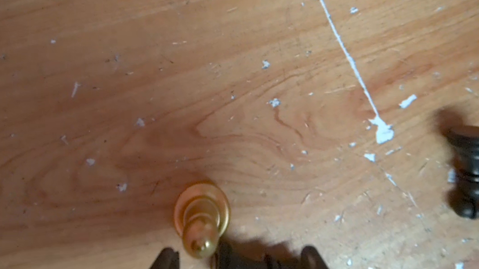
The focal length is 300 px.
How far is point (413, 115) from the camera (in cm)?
15.8
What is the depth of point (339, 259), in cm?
14.6
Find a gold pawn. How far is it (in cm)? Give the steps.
Location: (201, 216)
Edges: (184, 248), (215, 186)
Span in the image = √((215 - 184)² + (248 - 186)²) = 69 px
Real span ≈ 2.9 cm
Depth = focal length · real span / span in the image = 300 · 2.9 / 69 = 12.6 cm
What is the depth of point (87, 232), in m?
0.13
